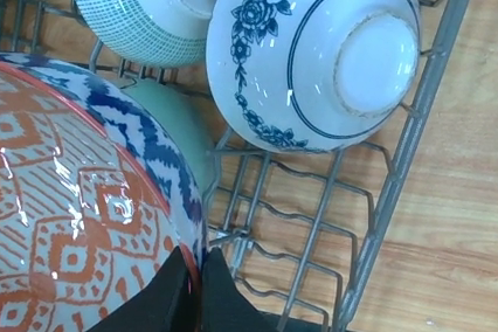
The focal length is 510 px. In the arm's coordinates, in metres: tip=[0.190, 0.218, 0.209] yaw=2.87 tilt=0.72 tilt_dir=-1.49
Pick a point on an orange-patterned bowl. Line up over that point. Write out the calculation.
Orange-patterned bowl: at (42, 237)
Going straight down, the gripper lands at: (293, 168)
Gap right in the picture ≈ -0.067 m
Gap up in the picture ≈ -0.005 m
Picture right, in the arm's axes = (cos(yaw), sin(yaw)) = (cos(2.87), sin(2.87)) = (-0.963, 0.268)
Picture up, in the arm's axes = (-sin(yaw), cos(yaw)) = (-0.268, -0.963)
Move = gap right × picture right + gap up × picture up = -0.067 × (-0.963, 0.268) + (-0.005) × (-0.268, -0.963) = (0.066, -0.013) m
New position = tip + move = (0.190, 0.218) + (0.066, -0.013) = (0.256, 0.205) m
Length of the move = √(0.066² + (-0.013)²) = 0.067 m
Lined up to begin with (within 0.02 m)? 0.067 ≥ 0.02, so no
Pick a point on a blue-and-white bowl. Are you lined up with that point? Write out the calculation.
Blue-and-white bowl: at (315, 25)
Going straight down, the gripper lands at: (293, 168)
Gap right in the picture ≈ 0.022 m
Gap up in the picture ≈ 0.076 m
Picture right, in the arm's axes = (cos(yaw), sin(yaw)) = (cos(2.87), sin(2.87)) = (-0.963, 0.268)
Picture up, in the arm's axes = (-sin(yaw), cos(yaw)) = (-0.268, -0.963)
Move = gap right × picture right + gap up × picture up = 0.022 × (-0.963, 0.268) + 0.076 × (-0.268, -0.963) = (-0.042, -0.067) m
New position = tip + move = (0.190, 0.218) + (-0.042, -0.067) = (0.148, 0.151) m
Length of the move = √((-0.042)² + (-0.067)²) = 0.079 m
Lined up (within 0.02 m)? 0.079 ≥ 0.02, so no
